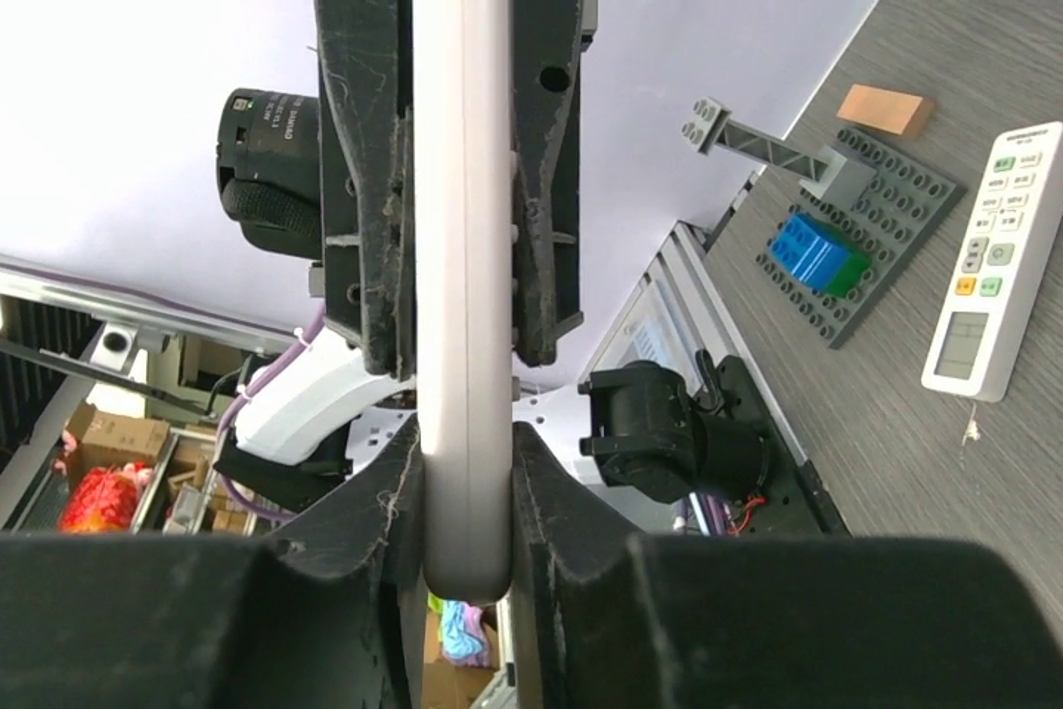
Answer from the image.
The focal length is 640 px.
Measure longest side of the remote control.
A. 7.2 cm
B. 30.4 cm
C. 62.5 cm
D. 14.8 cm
D.
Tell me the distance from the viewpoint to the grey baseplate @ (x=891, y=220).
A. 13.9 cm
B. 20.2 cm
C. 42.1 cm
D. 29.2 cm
C.
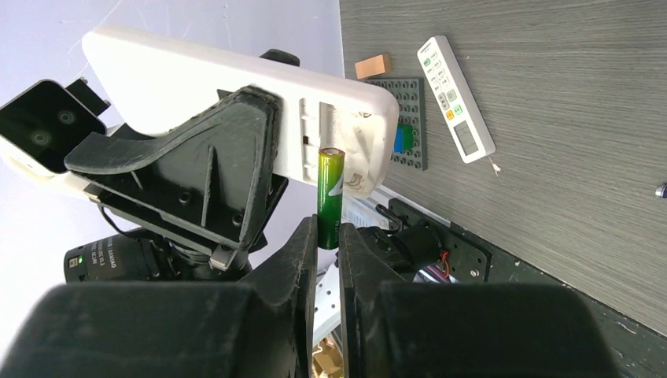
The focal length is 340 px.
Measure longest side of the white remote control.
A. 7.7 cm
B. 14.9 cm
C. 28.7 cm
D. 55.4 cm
B.
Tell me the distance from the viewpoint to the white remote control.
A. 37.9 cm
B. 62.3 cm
A.
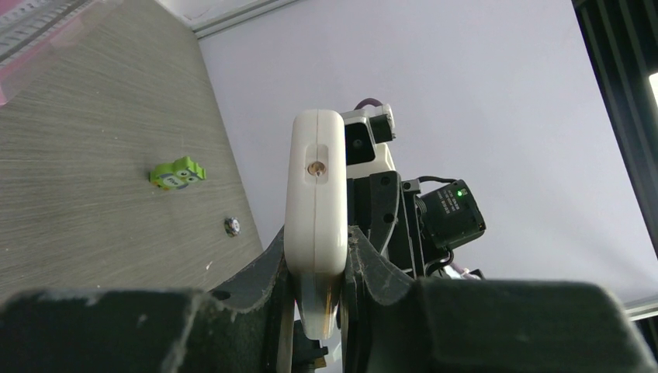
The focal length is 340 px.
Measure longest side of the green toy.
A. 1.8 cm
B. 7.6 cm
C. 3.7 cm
B.
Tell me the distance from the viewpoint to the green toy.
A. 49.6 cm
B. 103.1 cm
A.
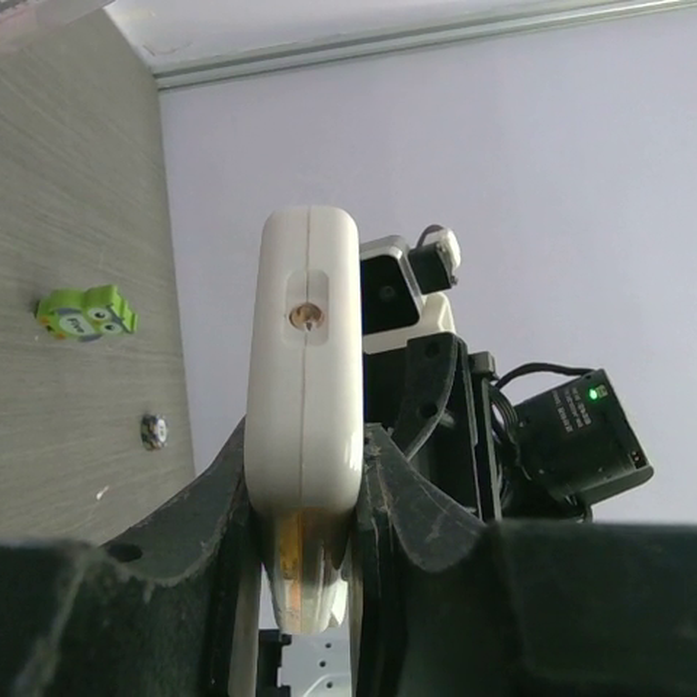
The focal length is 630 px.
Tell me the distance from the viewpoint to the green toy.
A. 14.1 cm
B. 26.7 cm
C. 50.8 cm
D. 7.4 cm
C.
